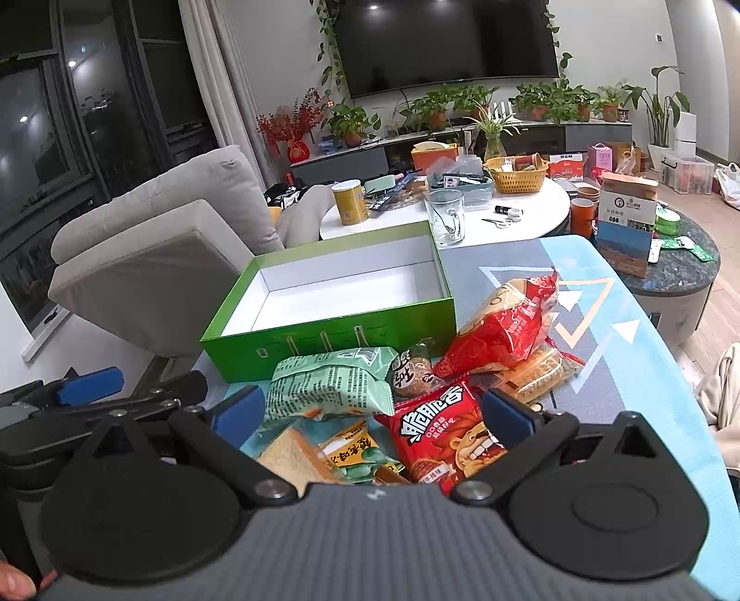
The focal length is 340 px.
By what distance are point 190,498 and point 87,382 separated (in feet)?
0.605

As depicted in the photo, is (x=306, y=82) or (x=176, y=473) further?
(x=306, y=82)

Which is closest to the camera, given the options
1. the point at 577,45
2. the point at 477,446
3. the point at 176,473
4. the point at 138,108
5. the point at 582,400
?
the point at 176,473

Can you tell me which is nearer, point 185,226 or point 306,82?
point 185,226

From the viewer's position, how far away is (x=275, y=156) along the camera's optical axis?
90.54 inches

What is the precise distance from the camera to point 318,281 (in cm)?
52.9

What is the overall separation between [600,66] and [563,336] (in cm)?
286.9

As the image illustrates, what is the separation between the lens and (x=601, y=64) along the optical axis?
1733mm

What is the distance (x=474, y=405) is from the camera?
0.251 m

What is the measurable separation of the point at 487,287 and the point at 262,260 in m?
0.331

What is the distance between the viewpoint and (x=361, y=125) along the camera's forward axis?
2138 millimetres

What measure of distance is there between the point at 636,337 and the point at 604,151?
2.293 metres

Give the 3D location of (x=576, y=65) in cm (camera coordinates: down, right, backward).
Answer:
(-184.6, 155.0, -179.1)

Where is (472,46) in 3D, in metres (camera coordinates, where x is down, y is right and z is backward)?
(-1.829, 0.697, -1.828)

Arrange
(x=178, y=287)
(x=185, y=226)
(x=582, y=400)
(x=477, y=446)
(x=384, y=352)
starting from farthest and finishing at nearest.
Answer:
(x=178, y=287) > (x=185, y=226) > (x=384, y=352) > (x=582, y=400) > (x=477, y=446)

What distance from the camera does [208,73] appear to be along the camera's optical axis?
1681mm

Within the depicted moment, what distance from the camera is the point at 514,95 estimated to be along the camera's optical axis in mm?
2016

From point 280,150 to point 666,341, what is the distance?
250.1 centimetres

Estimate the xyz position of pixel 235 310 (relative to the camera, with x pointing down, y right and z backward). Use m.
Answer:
(0.004, -0.182, -0.427)

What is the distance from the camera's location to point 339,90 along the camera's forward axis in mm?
2102

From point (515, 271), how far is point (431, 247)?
0.412ft

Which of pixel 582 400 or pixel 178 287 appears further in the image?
pixel 178 287

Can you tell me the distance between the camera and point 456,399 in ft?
0.850
